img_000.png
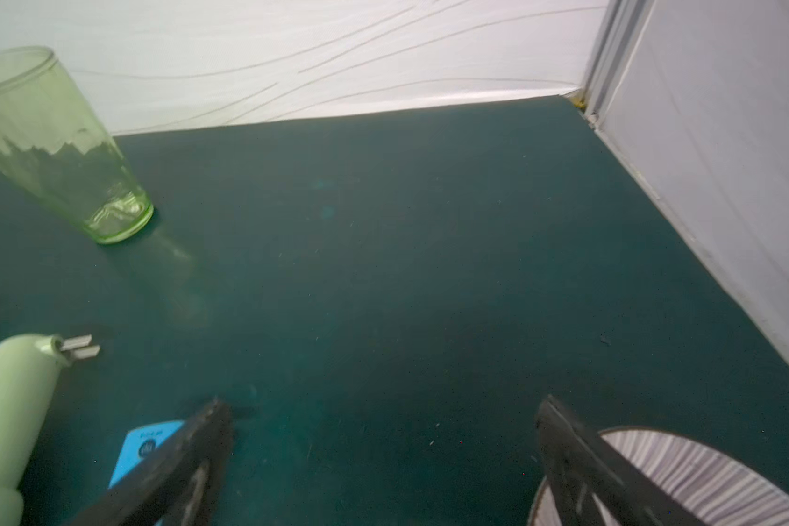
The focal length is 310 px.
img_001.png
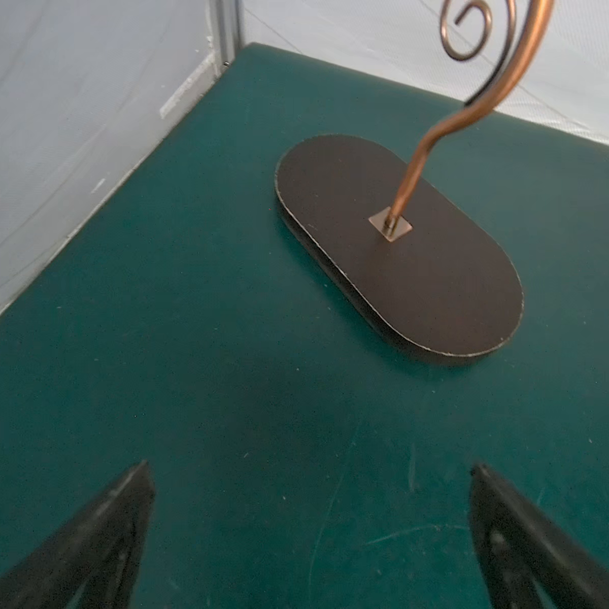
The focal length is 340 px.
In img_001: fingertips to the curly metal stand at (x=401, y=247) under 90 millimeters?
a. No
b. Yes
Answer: a
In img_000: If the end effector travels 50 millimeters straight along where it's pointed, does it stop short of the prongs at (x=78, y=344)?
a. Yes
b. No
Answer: a
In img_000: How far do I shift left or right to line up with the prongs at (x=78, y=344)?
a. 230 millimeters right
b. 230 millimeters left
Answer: b
